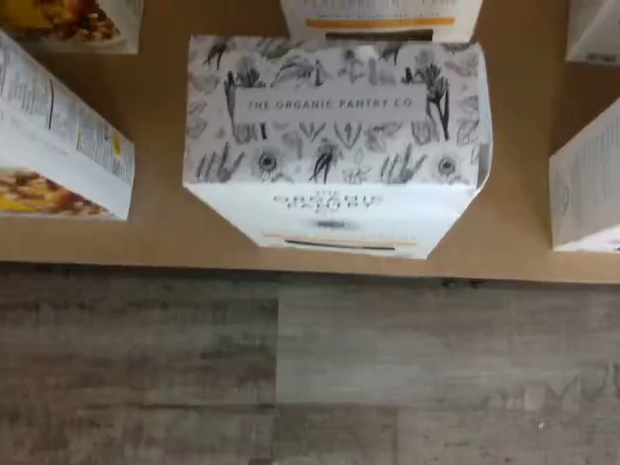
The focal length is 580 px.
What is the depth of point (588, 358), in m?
0.46
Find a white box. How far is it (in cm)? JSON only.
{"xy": [347, 145], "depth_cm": 23.0}
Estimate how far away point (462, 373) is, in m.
0.46
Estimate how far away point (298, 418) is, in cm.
46.7
